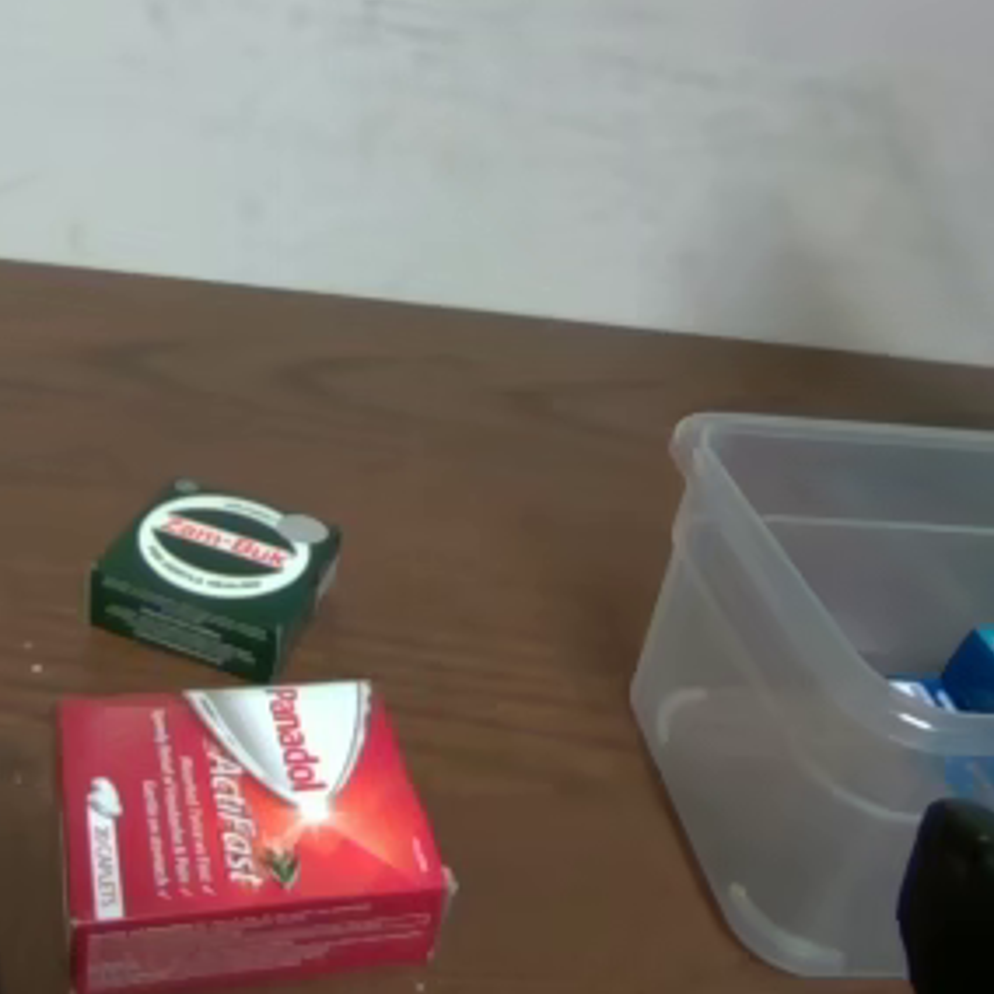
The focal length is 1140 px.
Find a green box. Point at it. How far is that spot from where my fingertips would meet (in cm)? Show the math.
Where the fingertips would meet: pixel (327, 868), depth ≈ 9.5 cm
Green box: pixel (208, 582), depth ≈ 35.6 cm
Ahead = object depth − fingertip depth = 35.6 − 9.5 = 26.1 cm
Right of the fingertips ≈ -4.0 cm
Down from the fingertips ≈ 0.3 cm
Total distance = √(ahead² + right² + down²) = √(26.1² + (-4.0)² + 0.3²) = 26.4 cm
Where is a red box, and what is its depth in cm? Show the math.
Position in the image: (253, 869)
Opposite edges: (67, 852), (426, 818)
Size in pixels = √((426 − 67)² + (852 − 818)²) = 361 px
Actual size ≈ 8.6 cm
Depth = focal length × actual size ÷ size in pixels = 1140 × 8.6 ÷ 361 = 27.2 cm
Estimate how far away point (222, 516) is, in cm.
38.4
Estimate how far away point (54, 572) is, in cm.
38.8
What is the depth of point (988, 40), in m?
0.569
